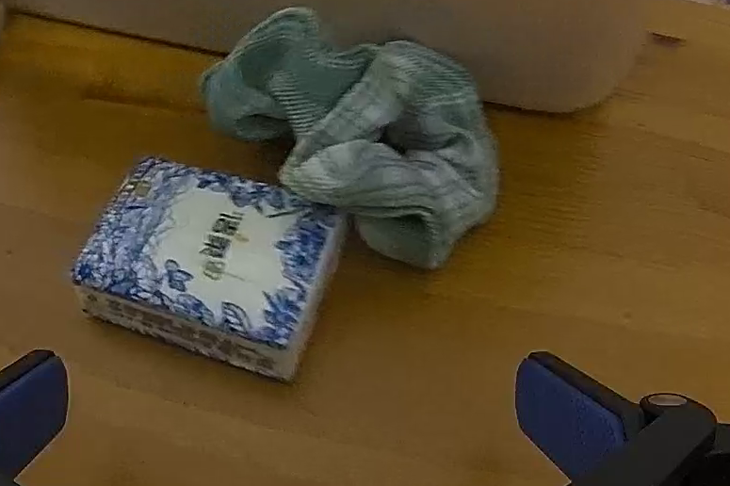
Prompt: If a cloth is pulled across the picture starting from the left edge, which gets covered first: the green sock at <372, 137> or the blue-and-white tissue pack?
Response: the blue-and-white tissue pack

Prompt: To make the green sock at <372, 137>'s bounding box enclose the blue-and-white tissue pack as well, do you extend it on the left or right side?
Response: left

